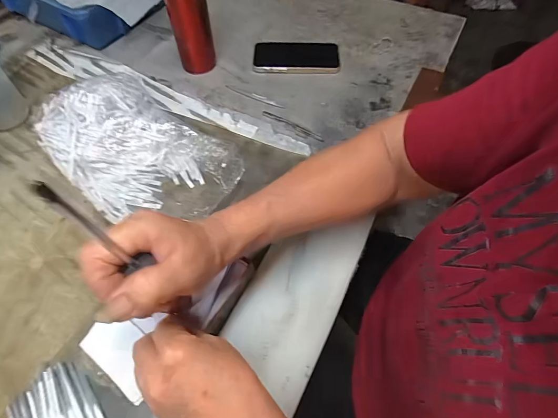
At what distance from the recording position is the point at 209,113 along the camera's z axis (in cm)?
50.0

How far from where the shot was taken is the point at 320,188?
0.28m

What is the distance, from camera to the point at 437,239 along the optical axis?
26.2 cm

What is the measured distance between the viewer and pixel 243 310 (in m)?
0.33

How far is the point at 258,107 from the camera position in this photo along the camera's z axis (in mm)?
505

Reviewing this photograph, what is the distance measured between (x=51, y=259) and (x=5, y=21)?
554 millimetres

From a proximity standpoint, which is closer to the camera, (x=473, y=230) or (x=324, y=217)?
(x=473, y=230)

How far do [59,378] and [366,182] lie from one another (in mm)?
337

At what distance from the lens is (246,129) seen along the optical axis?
1.569 ft

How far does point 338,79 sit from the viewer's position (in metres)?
0.54

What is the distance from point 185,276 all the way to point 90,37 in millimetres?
571

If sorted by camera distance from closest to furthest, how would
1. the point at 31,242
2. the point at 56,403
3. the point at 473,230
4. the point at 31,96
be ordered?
the point at 473,230, the point at 56,403, the point at 31,242, the point at 31,96

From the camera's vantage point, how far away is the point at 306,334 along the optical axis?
323 millimetres

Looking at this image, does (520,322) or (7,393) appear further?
(7,393)

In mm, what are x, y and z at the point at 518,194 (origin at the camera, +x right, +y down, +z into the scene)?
(145, -9, 204)

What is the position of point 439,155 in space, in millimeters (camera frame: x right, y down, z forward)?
(125, -42, 259)

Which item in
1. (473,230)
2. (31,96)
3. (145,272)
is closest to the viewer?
(145,272)

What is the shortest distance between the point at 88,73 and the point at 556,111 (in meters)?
0.62

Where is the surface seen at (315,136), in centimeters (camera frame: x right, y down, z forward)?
(5.2, -10.5, 47.3)

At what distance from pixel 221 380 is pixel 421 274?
17.9 centimetres

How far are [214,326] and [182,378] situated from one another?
10.7cm

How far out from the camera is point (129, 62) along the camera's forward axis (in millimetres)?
552

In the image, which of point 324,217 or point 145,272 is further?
point 324,217
